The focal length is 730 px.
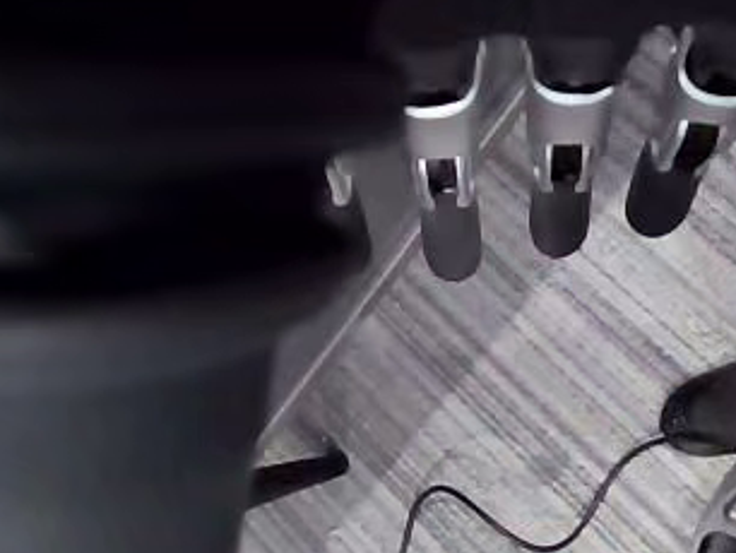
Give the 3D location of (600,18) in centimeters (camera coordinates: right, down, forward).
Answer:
(2.0, -2.2, 6.3)

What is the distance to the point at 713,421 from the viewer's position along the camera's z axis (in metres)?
0.553

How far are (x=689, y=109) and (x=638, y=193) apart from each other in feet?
0.151

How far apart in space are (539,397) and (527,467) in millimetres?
69

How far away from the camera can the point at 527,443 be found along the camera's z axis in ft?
2.190

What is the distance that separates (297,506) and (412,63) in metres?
0.766

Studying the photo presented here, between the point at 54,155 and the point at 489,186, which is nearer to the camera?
the point at 54,155

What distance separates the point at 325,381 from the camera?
2.595 feet

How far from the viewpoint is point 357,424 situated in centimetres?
76.4

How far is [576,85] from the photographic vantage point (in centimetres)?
13.1

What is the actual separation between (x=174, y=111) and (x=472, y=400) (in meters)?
0.678

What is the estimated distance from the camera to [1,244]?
4.5 centimetres

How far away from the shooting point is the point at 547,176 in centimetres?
16.8

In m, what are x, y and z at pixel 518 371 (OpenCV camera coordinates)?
(0.145, 0.090, 0.683)

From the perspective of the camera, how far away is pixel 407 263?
2.496ft

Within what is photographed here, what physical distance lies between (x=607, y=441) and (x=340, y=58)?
0.643 meters

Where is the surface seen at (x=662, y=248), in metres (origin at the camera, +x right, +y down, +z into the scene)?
(0.265, -0.027, 0.635)

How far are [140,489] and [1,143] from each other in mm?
23

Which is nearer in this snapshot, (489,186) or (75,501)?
(75,501)

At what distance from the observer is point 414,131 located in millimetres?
117

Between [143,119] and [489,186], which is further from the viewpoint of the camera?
[489,186]
